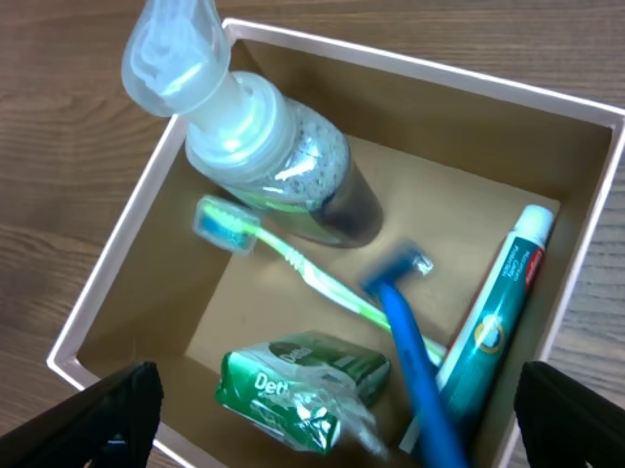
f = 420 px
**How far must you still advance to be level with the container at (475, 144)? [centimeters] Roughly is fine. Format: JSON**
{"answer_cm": 15}

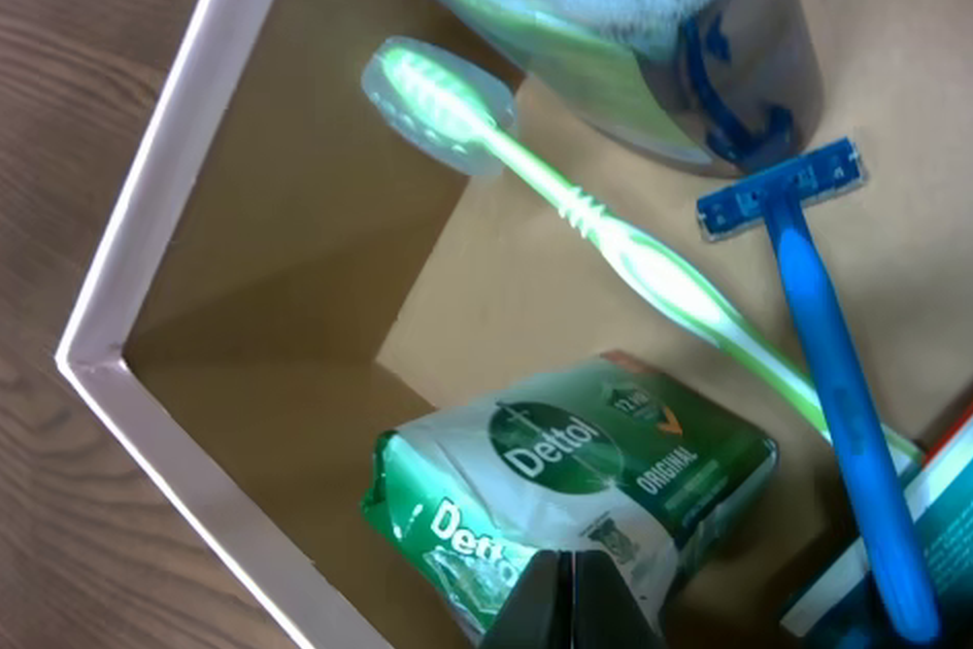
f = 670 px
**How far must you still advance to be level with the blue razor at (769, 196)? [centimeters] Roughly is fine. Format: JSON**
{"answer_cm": 10}

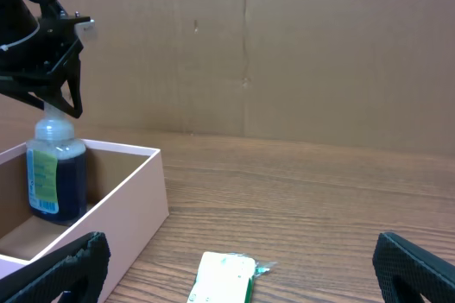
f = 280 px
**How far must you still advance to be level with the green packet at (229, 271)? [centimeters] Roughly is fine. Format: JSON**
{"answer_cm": 13}

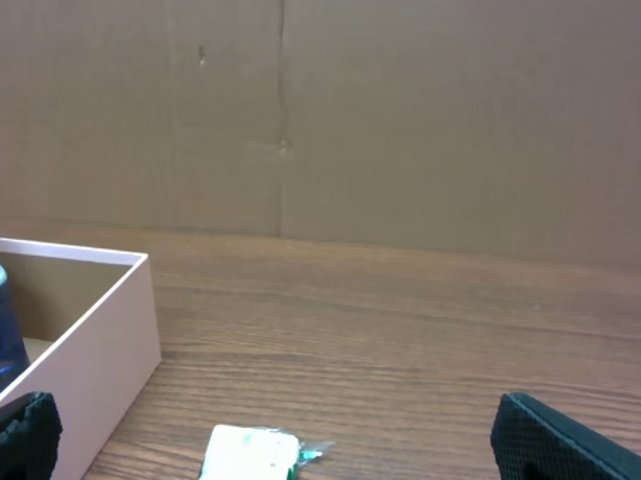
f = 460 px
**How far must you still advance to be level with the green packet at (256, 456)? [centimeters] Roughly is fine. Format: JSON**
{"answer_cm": 13}

